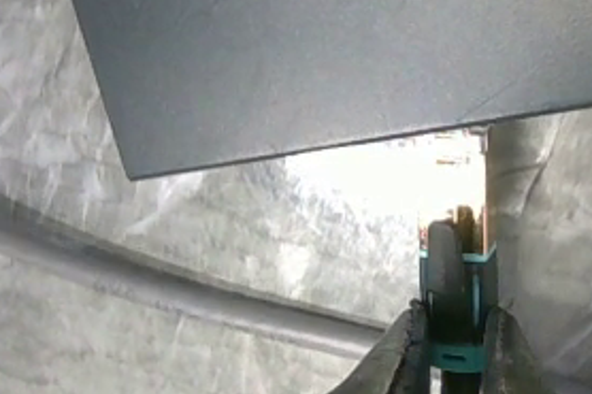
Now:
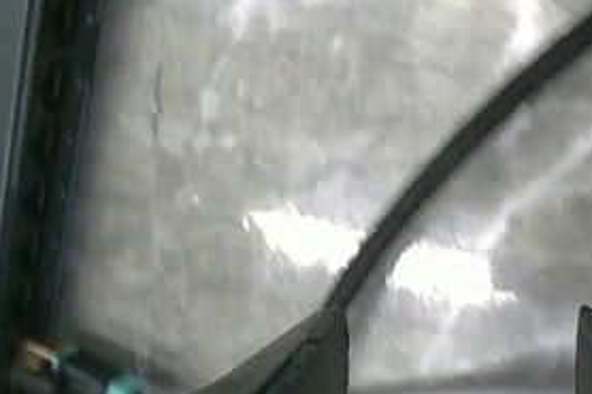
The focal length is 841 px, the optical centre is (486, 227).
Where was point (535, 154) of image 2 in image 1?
out of view
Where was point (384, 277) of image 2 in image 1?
out of view
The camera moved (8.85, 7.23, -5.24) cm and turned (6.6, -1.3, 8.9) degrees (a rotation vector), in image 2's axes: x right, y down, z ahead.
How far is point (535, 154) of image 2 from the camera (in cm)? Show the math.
In image 1: out of view, so can't triangulate
Estimated depth: about 18.8 cm
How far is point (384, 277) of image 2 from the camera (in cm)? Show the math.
In image 1: out of view, so can't triangulate
Estimated depth: about 20.4 cm
